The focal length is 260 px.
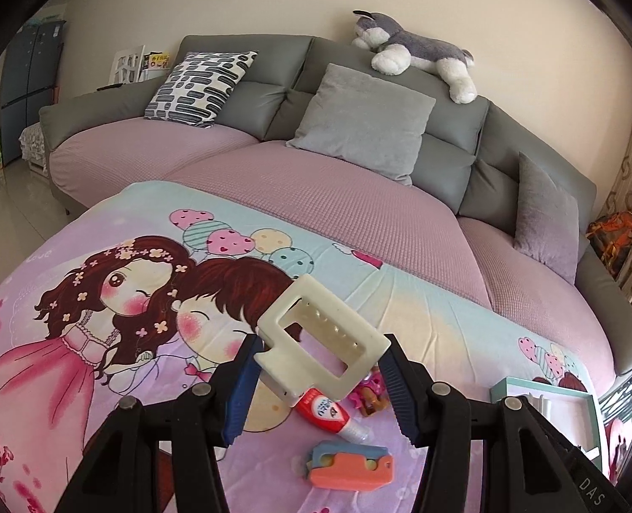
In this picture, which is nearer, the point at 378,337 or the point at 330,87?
the point at 378,337

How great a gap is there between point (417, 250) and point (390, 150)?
0.41m

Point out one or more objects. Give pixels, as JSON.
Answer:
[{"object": "cartoon-print bedsheet", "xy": [108, 405]}]

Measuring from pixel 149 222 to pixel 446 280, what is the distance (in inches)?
19.87

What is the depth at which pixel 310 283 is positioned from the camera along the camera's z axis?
0.12m

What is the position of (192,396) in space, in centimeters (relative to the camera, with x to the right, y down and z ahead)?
(-3.8, 4.2, 6.4)

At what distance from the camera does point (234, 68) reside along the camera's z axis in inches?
30.55

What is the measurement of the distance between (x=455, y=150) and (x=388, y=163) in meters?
0.35

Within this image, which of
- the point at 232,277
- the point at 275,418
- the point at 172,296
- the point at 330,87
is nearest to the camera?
the point at 275,418

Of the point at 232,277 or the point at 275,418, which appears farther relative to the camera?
the point at 232,277

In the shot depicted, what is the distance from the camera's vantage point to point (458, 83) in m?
0.72

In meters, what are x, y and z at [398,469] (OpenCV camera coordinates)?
(0.073, 0.186, 0.161)

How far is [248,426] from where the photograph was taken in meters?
0.17

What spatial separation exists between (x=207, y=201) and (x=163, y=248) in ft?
0.48

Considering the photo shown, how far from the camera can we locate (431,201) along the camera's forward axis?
773 millimetres

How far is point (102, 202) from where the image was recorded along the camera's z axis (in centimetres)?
32.6

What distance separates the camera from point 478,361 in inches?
10.81

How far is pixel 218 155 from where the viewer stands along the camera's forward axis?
2.035 ft
